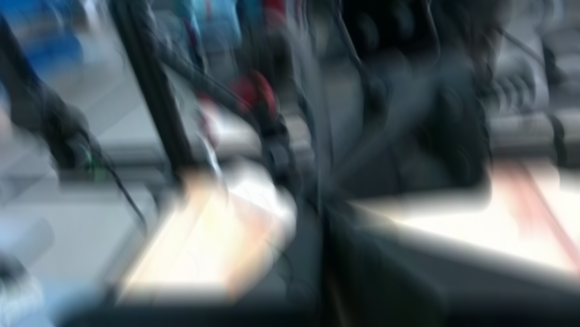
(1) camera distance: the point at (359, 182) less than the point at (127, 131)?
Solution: yes
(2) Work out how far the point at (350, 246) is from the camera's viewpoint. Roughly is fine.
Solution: 8 cm
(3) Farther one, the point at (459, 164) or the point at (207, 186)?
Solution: the point at (207, 186)
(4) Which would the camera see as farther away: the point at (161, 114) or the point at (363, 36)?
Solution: the point at (161, 114)
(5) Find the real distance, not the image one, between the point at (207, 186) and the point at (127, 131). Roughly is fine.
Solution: 225 cm
